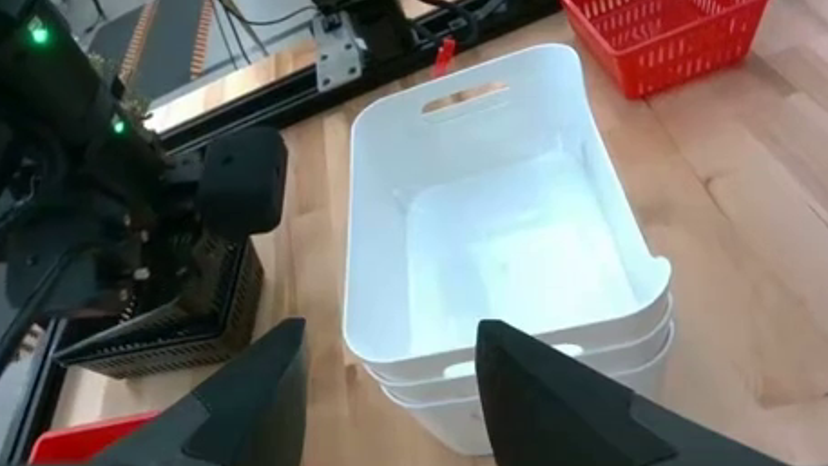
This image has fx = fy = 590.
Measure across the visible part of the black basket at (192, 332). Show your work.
Physical size ≈ 15.3 cm
Edge pixels: (115, 376), (262, 268)
Apparent size = √((262 - 115)² + (376 - 268)²) = 182 px
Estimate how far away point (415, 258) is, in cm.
40.3
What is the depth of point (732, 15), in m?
0.403
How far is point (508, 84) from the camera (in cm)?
37.4
